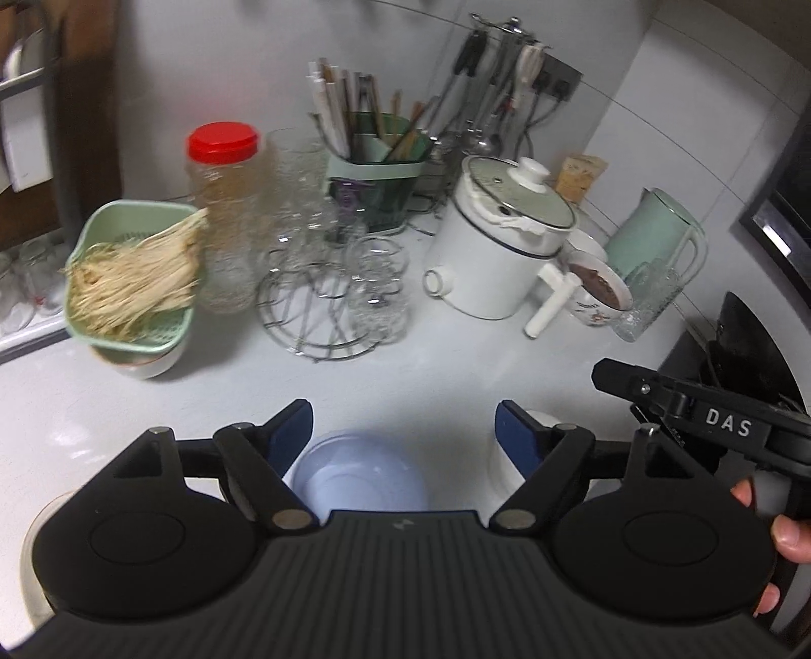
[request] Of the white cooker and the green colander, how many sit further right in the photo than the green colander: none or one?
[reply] one
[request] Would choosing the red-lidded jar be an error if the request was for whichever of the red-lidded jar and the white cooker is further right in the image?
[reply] yes
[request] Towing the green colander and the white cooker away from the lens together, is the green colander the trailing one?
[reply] yes
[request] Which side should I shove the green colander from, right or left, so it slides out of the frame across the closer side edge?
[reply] right
